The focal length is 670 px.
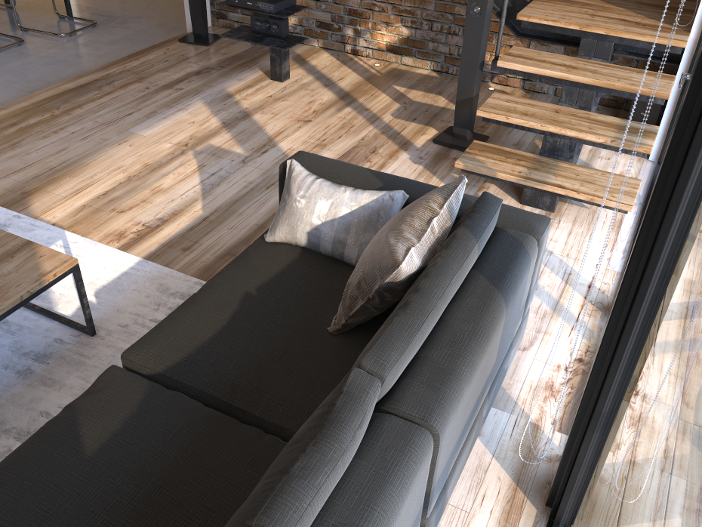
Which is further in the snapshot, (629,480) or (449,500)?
(449,500)

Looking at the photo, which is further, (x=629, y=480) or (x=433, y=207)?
(x=433, y=207)

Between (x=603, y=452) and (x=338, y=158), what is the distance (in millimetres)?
2844

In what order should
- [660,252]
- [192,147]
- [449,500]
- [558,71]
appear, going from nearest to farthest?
[660,252], [449,500], [558,71], [192,147]

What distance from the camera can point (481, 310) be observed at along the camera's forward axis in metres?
1.82

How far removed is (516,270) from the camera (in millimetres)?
1989

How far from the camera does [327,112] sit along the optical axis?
4.35 meters

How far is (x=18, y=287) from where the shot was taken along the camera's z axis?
2194 mm

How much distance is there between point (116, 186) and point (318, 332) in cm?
191

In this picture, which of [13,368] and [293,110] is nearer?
[13,368]

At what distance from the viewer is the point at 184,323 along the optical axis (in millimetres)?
2058

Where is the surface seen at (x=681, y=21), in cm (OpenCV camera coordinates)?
(181, -133, 368)

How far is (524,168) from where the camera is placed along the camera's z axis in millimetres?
3388

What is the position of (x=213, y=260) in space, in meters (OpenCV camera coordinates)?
(-0.61, -0.01, 2.97)

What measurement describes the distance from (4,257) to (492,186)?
2.38 meters

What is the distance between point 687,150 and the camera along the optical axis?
127cm

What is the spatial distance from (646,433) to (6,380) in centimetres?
224

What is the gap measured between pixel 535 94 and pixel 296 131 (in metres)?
1.80

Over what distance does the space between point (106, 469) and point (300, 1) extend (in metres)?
4.45

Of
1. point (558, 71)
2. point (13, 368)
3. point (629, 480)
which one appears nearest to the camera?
point (629, 480)

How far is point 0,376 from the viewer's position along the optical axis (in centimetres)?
234

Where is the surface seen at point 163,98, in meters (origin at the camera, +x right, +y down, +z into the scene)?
(-1.23, -1.08, 4.43)

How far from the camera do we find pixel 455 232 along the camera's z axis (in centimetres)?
195
